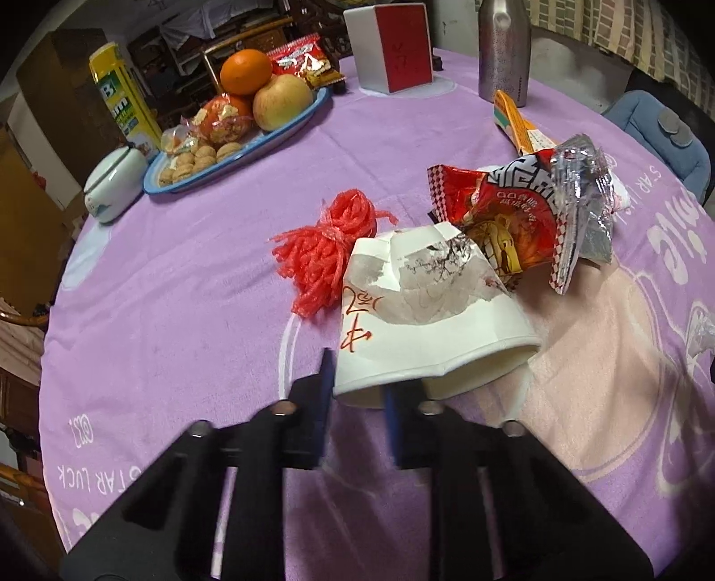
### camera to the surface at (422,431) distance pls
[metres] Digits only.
0.069

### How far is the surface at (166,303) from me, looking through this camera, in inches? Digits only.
7.4

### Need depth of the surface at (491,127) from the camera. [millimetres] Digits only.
240

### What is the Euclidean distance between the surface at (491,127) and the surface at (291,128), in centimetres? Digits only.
22.3

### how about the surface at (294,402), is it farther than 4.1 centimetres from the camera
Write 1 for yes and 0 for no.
1

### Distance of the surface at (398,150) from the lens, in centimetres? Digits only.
23.3

